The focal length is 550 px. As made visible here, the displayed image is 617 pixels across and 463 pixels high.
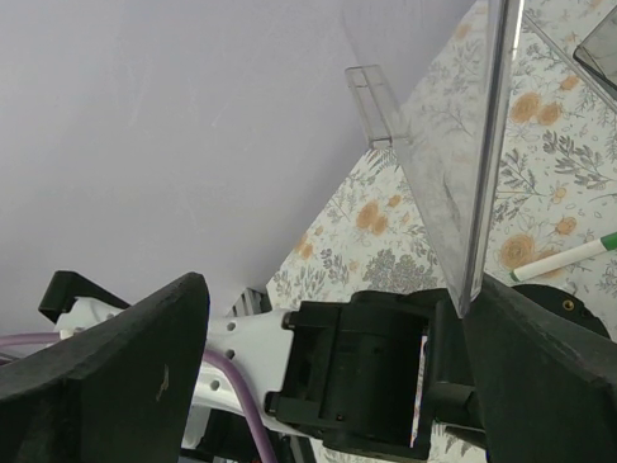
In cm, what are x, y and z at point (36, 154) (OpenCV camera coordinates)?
(-38.9, -11.1, 79.9)

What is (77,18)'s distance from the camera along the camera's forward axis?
72.4 cm

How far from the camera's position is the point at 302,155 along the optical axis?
2.942ft

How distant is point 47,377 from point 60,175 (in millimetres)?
819

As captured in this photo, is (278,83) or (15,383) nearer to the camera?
(15,383)

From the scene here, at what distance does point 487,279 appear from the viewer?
0.128 m

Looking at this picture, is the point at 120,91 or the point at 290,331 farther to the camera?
the point at 120,91

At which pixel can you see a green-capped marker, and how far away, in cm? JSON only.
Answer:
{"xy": [580, 254], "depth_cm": 46.4}

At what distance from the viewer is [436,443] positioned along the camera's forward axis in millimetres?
518

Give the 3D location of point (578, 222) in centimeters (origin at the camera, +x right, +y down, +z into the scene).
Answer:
(24.7, -0.8, 48.8)

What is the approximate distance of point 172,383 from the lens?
0.387 ft

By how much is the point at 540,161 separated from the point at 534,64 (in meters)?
0.145

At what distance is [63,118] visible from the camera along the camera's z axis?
30.85 inches

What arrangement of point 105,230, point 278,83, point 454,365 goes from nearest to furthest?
point 454,365 < point 278,83 < point 105,230

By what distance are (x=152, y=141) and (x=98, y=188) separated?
11.2 centimetres

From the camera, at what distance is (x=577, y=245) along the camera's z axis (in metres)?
0.477

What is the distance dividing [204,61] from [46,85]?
0.216 metres

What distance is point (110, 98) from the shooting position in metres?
0.784
